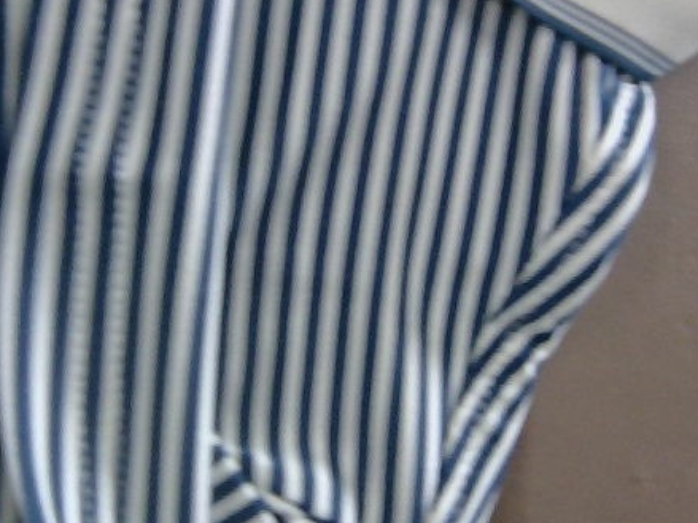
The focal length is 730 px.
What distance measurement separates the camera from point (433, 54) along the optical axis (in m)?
0.144

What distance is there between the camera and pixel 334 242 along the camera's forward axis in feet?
0.471

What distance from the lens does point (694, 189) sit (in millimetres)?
166

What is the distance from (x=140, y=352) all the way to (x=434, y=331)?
59 mm

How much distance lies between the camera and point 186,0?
131 mm

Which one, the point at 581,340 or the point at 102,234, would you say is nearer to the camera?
the point at 102,234

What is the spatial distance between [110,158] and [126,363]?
3.8 cm

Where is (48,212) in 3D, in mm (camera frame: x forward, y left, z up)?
(129, 54, 9)

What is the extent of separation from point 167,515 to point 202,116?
0.075 m

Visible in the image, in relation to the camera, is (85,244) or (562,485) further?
(562,485)

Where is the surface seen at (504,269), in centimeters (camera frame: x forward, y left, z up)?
(15.1, -3.2, -0.2)

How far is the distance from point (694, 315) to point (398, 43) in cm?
9.1

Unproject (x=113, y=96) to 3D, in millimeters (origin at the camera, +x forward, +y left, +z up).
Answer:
(130, 42, 30)

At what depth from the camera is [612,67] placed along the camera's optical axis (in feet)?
0.483

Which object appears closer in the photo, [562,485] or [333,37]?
[333,37]

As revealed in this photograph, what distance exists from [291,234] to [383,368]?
0.032 meters

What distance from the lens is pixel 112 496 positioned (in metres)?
0.135

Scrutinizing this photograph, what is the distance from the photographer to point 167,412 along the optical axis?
136mm

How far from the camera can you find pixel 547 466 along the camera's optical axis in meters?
0.166

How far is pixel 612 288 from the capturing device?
16.5cm

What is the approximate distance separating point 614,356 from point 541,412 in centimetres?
2.1
